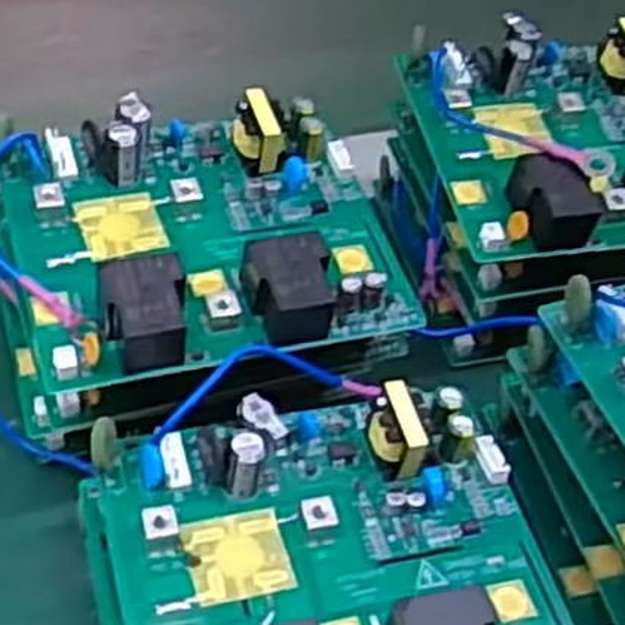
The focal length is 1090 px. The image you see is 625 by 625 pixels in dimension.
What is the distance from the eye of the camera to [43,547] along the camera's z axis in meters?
0.381

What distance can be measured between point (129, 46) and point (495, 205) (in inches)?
10.17

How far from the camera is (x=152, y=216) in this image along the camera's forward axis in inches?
15.28

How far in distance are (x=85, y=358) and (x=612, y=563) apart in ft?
0.608

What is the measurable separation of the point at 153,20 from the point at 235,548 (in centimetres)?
38.0

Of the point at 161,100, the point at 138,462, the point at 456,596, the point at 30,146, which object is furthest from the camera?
the point at 161,100

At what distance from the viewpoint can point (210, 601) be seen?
12.59 inches

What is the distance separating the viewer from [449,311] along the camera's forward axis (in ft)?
1.513

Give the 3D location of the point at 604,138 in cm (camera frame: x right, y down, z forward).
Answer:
(11.9, -7.1, 44.5)

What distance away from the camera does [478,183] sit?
1.366ft

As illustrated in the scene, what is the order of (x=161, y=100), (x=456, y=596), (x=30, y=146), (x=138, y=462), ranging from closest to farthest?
(x=456, y=596) → (x=138, y=462) → (x=30, y=146) → (x=161, y=100)

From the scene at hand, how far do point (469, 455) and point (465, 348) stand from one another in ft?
0.325

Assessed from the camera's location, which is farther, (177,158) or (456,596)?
(177,158)

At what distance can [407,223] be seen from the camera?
49.3 centimetres

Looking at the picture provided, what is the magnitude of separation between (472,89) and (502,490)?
0.179 metres

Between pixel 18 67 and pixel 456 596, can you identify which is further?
pixel 18 67

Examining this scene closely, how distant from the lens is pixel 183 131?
0.414m

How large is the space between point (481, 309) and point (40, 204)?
0.178 m

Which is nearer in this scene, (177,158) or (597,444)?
(597,444)

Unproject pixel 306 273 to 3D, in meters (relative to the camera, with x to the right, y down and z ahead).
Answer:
(-0.002, -0.013, 0.355)

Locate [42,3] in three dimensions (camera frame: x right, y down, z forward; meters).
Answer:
(-0.149, -0.171, 0.598)

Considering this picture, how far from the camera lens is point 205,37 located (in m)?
0.625

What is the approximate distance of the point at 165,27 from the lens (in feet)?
2.025
